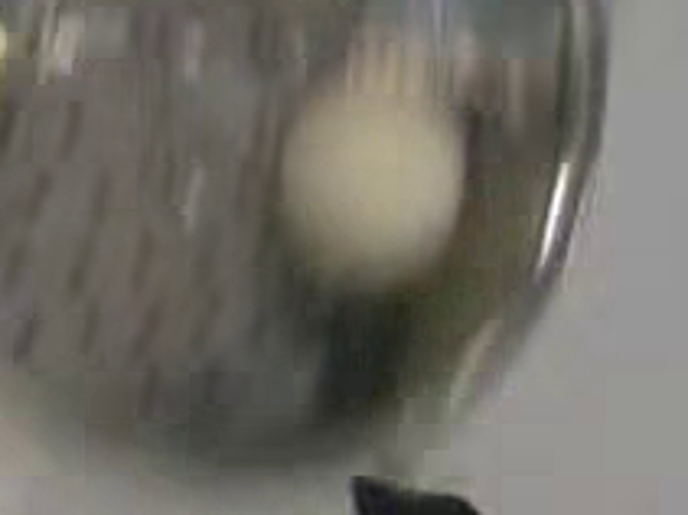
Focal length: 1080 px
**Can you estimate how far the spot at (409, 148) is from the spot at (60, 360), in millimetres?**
My estimate is 149 millimetres.

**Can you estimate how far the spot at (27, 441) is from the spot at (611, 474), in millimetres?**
My estimate is 407 millimetres.

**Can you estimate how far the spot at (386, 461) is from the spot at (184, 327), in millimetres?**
My estimate is 90 millimetres.

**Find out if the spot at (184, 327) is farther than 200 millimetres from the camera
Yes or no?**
yes

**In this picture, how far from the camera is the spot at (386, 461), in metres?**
Close to 0.349 metres.

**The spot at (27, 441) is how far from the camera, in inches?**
Approximately 11.2 inches.

